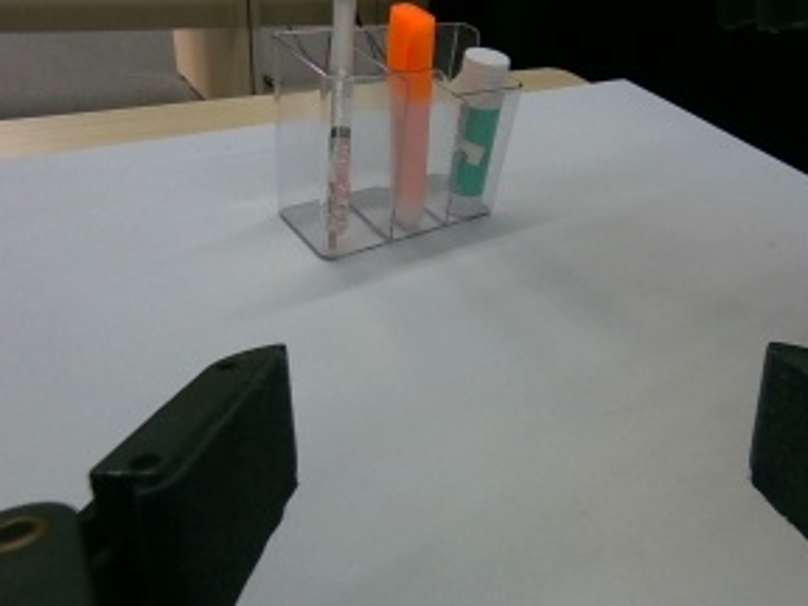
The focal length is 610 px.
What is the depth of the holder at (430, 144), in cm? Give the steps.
True size ~ 13.2 cm
Opposite edges: (276, 144), (508, 135)
Size in pixels = sqrt((508 - 276)**2 + (144 - 135)**2) = 232 px
Distance from the camera = focal length * true size / size in pixels = 610 * 13.2 / 232 = 34.7 cm
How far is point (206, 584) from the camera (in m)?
0.065
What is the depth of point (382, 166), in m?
0.318
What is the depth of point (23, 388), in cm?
23.9
